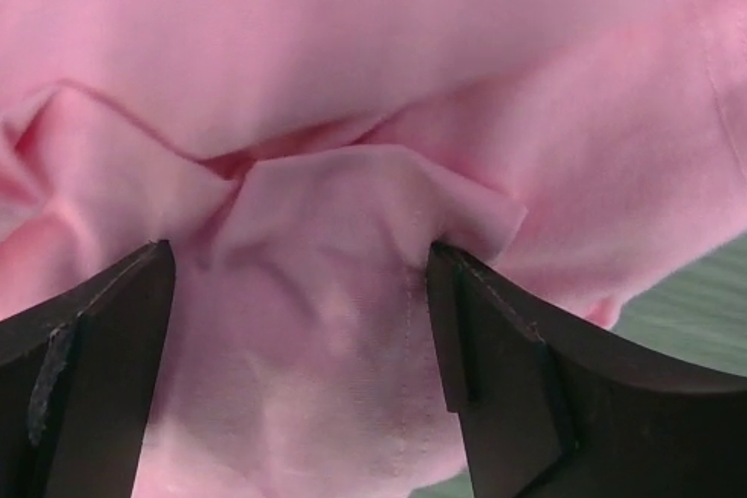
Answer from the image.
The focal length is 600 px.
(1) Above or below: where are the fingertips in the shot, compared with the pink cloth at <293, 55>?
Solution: below
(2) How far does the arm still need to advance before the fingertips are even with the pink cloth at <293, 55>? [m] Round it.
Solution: roughly 0.03m
